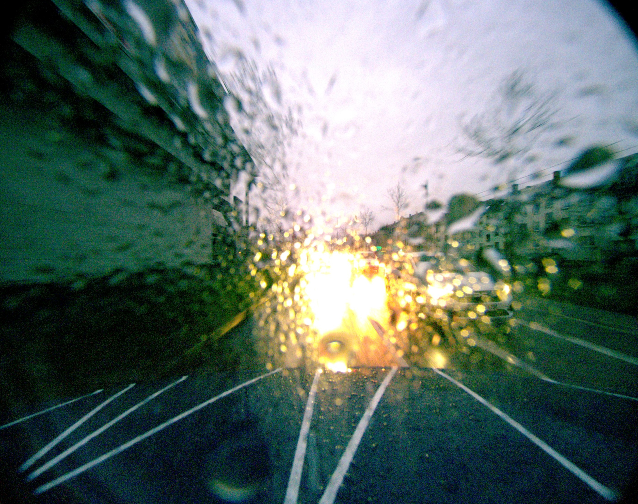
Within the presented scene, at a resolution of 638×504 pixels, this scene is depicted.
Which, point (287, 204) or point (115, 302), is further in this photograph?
point (287, 204)

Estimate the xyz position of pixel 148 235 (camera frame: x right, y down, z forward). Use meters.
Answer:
(-12.55, -1.39, 16.35)

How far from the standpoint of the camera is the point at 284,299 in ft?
27.2

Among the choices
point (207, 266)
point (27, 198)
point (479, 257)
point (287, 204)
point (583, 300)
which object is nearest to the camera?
point (583, 300)

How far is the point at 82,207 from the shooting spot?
463 inches

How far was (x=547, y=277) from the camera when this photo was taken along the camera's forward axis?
37.7ft

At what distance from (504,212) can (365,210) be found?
111 feet

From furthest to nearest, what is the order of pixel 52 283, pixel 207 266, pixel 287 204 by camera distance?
pixel 207 266
pixel 287 204
pixel 52 283

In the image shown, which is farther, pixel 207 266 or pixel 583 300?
pixel 207 266

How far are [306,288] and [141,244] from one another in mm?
12920

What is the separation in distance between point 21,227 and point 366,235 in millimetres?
32475

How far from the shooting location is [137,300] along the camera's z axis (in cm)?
770

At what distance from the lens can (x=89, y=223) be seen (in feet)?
39.6

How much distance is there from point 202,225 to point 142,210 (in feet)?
27.4

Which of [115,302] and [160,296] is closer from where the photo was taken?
[115,302]

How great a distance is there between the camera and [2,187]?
872 cm

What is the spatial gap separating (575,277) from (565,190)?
125 ft

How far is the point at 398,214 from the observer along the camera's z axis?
22.2 m

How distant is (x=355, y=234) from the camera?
159 feet

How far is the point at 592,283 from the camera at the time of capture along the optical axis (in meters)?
9.44

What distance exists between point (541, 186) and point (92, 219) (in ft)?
213

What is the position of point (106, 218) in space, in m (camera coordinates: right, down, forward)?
(-12.50, -2.12, 13.11)

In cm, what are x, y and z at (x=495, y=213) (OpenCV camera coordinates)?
(3872, -898, 4953)
